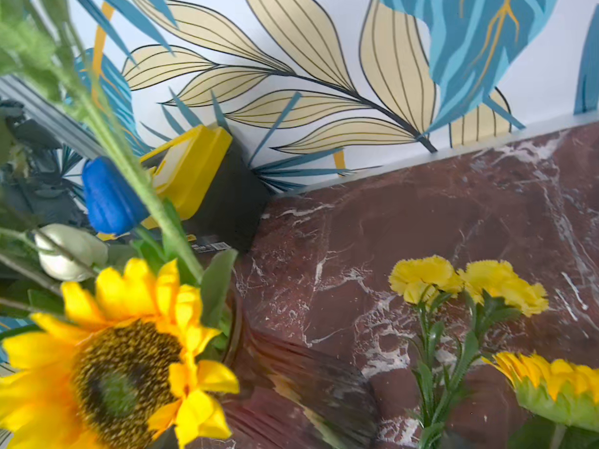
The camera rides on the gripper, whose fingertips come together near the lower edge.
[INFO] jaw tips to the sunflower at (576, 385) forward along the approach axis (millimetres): 96
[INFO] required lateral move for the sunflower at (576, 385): right
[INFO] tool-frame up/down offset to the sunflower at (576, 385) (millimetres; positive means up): -78
